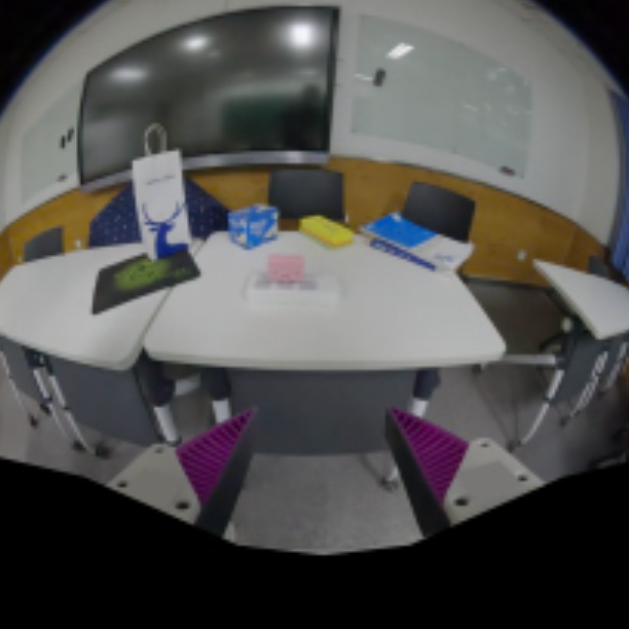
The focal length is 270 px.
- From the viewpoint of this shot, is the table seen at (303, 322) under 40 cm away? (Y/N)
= N
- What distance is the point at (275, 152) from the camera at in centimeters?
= 135.7
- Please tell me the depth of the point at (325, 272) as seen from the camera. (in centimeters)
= 61.9
